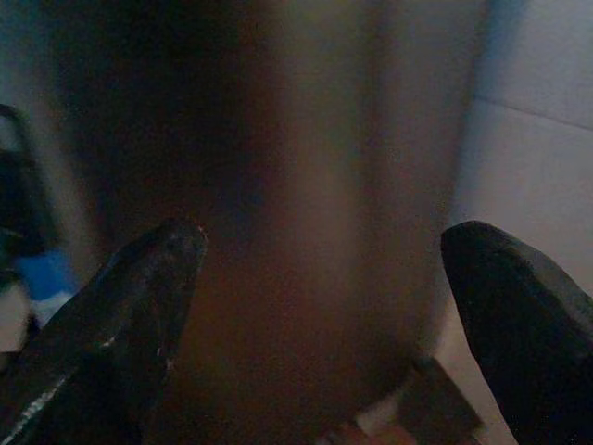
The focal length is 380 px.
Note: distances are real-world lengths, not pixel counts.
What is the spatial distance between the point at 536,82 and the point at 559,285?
0.577 metres

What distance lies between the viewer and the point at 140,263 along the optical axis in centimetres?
7.2

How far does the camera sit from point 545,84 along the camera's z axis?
51.7 cm

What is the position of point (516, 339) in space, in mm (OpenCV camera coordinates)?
(41, 23, 70)

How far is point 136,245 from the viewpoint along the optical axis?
0.079m

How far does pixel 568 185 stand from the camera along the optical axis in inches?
20.53

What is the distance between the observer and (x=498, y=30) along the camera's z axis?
45.3cm

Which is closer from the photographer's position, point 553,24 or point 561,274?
point 561,274

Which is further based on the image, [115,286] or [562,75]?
[562,75]

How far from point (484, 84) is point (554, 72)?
0.109 meters

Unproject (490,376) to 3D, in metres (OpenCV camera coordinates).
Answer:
(0.040, 0.033, 0.078)

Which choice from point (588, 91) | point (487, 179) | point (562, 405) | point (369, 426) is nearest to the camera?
point (562, 405)

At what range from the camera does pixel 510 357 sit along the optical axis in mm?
71

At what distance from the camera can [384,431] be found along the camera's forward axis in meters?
0.838

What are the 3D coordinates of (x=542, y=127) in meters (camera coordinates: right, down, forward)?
(0.353, -0.128, 0.535)

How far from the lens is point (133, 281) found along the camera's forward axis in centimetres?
6.8

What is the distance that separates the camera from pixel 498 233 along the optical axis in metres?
0.085

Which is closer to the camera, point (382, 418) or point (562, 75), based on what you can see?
point (562, 75)

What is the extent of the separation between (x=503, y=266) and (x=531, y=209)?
601 millimetres

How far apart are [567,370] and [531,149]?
0.598m

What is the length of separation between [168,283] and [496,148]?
59.1 cm

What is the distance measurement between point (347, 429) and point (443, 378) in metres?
0.252

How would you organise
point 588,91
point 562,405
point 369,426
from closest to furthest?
point 562,405, point 588,91, point 369,426
